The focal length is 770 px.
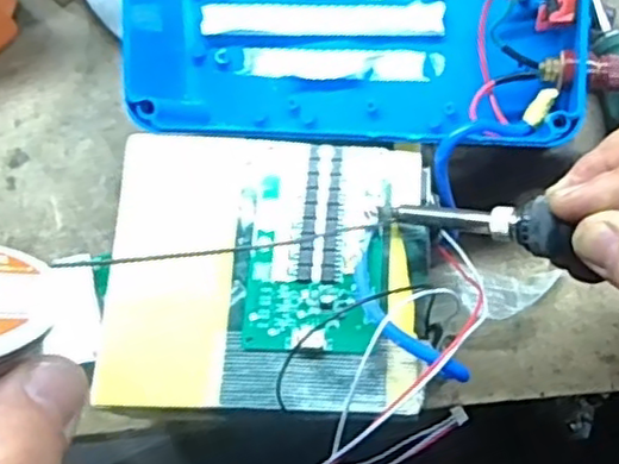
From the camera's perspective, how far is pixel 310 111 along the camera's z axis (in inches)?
15.77

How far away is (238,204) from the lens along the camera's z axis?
33.8cm

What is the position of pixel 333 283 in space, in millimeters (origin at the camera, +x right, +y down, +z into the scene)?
(11, 21, 320)

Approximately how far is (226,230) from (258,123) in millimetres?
90

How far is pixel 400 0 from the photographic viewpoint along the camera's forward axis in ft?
1.264

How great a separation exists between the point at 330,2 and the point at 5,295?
24.4cm

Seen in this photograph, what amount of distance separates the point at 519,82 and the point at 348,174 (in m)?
0.105

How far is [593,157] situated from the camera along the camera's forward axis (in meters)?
0.277

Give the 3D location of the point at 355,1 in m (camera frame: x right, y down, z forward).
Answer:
(0.025, -0.116, 0.390)

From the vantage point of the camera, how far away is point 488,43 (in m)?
0.370

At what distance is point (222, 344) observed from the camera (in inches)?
12.64

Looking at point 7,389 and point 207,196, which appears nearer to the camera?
point 7,389

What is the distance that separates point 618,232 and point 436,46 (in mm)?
174

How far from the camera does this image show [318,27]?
1.295 feet

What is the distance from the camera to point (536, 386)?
35.5 cm

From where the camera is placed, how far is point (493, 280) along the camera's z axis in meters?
0.365

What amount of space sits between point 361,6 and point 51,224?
0.191 m

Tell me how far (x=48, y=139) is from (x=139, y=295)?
0.136 m

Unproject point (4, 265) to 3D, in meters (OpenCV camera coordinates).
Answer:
(-0.076, 0.009, 0.215)
